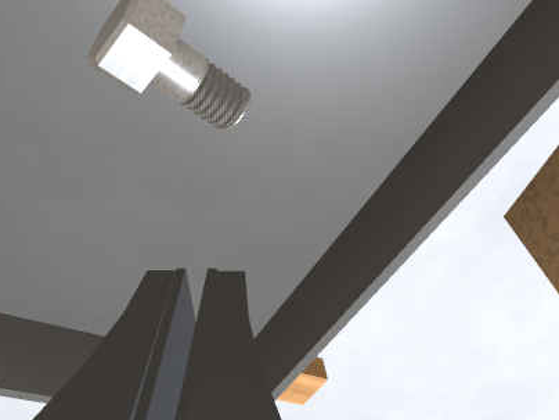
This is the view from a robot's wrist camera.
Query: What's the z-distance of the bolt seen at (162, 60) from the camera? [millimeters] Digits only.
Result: 150
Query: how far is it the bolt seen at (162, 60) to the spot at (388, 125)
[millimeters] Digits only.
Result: 90
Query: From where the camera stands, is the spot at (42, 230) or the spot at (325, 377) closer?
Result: spot at (42, 230)
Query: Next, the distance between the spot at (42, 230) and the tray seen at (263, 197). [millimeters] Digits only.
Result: 84
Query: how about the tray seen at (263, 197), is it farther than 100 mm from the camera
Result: Yes
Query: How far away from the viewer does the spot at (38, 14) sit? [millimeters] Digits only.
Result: 162
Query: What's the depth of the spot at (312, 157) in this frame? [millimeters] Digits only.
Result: 207
